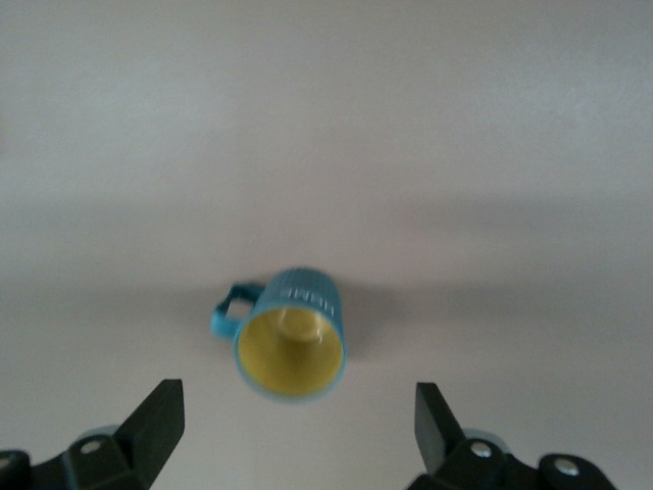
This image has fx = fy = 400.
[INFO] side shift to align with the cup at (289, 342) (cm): left by 2.5
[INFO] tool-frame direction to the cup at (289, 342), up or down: down
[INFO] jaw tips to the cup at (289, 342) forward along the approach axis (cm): 20.7
